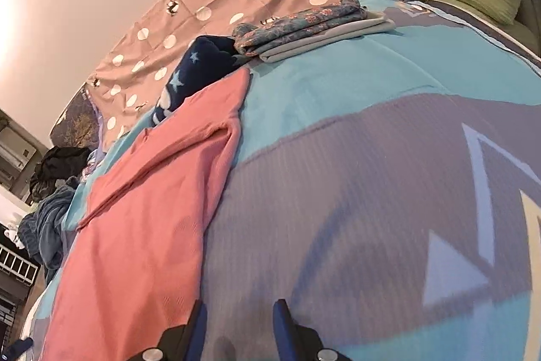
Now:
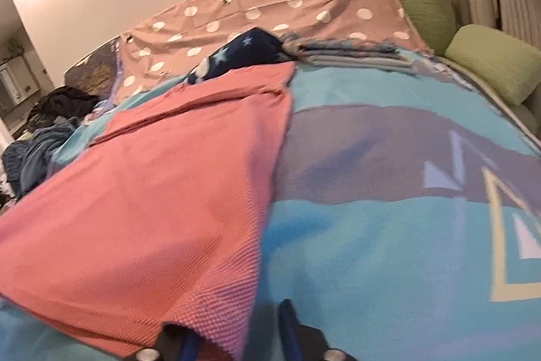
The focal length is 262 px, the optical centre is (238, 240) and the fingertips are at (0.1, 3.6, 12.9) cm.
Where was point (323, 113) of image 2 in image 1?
[282, 154]
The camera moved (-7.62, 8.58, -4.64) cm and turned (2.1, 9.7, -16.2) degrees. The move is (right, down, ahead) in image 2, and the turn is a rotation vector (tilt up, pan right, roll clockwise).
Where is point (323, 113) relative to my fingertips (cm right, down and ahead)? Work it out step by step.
Same point in image 1: (282, 154)
Lens distortion: too large to triangulate
Depth by eye ≈ 24.7 cm
Right of the camera ≈ 9.2 cm
Down from the camera ≈ -13.7 cm
From the fingertips = (right, down, depth) - fingertips = (9.2, -13.7, 24.7) - (0.1, 3.6, 12.9) = (9.1, -17.3, 11.8) cm
Between the fingers? no
